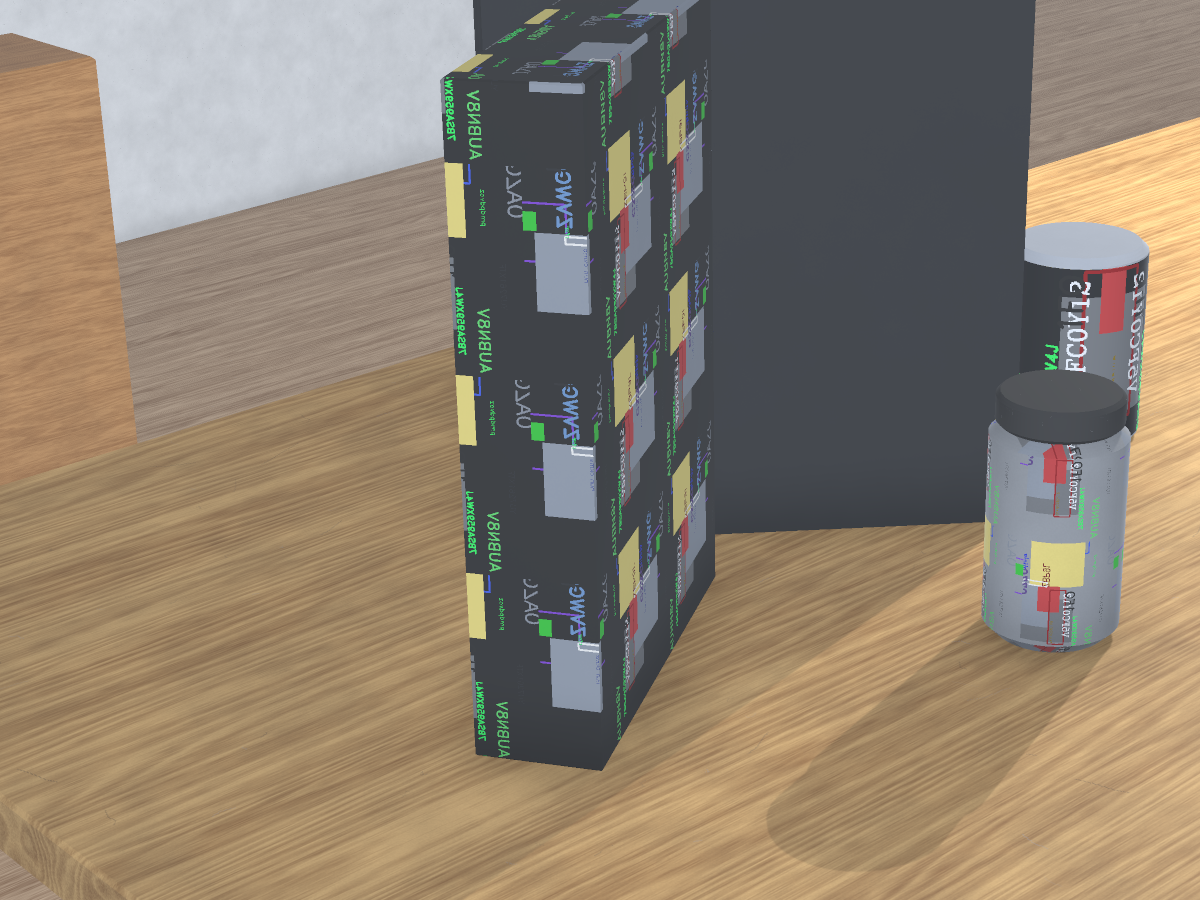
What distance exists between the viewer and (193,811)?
94.9 centimetres

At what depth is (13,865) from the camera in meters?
2.22

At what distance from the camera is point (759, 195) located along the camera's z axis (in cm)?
112.0

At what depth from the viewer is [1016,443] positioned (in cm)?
102.6

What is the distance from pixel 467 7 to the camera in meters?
4.49

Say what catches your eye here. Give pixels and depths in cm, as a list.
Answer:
- box (582, 363): 90.2 cm

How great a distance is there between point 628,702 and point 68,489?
1.332 feet

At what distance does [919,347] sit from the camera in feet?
3.78

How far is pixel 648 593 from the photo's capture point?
1017 mm

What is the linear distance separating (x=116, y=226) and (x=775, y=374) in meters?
3.07

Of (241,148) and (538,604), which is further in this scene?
(241,148)

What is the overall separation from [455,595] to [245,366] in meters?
2.40

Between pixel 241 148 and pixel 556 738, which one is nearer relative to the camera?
pixel 556 738

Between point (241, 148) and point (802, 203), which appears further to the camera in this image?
point (241, 148)

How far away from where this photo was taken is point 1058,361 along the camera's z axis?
1.25 meters

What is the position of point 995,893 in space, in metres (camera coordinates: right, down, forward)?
(0.148, 0.166, 0.879)

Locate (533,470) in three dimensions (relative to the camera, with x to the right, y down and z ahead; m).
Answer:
(-0.026, 0.008, 0.926)

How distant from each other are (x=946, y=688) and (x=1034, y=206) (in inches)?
29.48
